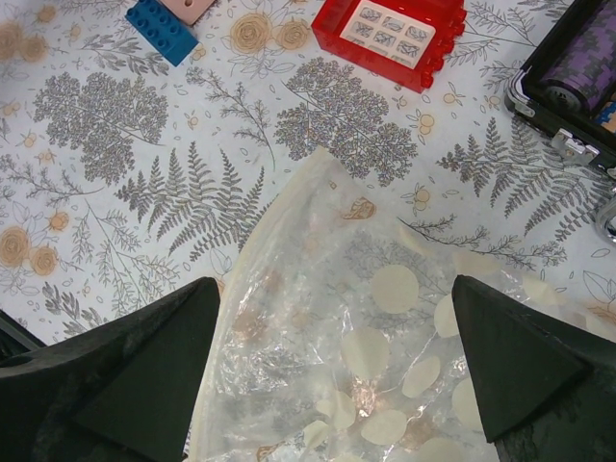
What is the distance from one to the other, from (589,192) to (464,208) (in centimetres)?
8.7

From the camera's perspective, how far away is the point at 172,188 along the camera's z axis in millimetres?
375

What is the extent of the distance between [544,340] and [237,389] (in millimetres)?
211

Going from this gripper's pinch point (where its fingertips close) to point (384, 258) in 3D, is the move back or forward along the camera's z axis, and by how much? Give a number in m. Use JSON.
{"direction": "forward", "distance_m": 0.100}

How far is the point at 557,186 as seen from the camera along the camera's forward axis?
286mm

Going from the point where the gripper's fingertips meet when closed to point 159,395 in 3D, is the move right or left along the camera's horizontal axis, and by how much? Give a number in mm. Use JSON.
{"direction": "left", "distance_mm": 46}

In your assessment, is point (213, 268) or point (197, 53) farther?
point (197, 53)

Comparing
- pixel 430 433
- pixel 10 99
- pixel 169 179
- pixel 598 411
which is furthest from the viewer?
pixel 10 99

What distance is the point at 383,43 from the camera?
336mm

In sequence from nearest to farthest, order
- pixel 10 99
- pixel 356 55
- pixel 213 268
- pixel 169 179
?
pixel 356 55 → pixel 213 268 → pixel 169 179 → pixel 10 99

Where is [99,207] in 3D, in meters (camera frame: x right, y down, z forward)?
(-0.190, -0.022, 0.394)

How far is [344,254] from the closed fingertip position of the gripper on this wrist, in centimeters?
10.7

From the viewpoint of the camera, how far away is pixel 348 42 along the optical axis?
0.32 meters

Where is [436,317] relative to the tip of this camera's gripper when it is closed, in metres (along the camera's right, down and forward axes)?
(0.064, 0.029, 0.084)

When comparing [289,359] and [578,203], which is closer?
[289,359]

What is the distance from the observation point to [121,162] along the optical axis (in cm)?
39.5

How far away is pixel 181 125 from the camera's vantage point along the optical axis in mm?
382

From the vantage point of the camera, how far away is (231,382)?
0.848 feet

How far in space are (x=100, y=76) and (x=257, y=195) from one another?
20.9 centimetres

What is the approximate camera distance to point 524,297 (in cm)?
22.8

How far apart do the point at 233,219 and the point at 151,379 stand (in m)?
0.26

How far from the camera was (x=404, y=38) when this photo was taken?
0.33 meters

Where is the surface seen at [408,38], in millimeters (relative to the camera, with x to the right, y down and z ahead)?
(81, -155, 331)

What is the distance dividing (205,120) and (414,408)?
0.29m

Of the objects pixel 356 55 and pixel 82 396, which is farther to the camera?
pixel 356 55

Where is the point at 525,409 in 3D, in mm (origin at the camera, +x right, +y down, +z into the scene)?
(49, 41, 90)

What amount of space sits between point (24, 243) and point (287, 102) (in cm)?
28.6
